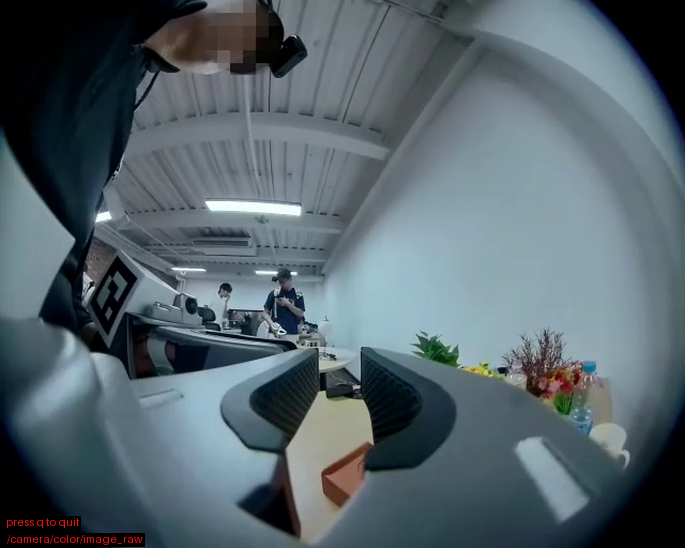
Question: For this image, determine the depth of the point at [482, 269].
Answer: 0.73 metres or so.

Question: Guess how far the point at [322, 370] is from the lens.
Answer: Around 1.08 metres.

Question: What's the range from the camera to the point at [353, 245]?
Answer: The depth is 2.66 metres.

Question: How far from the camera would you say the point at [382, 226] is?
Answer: Its depth is about 1.79 metres.

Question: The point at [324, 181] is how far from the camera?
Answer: The point at [324, 181] sits about 2.07 metres away.

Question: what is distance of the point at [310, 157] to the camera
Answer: 1.69 metres, roughly.

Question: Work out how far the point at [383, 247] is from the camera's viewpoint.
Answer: Maybe 1.76 metres.

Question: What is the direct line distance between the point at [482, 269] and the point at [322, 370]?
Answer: About 1.23 metres apart.

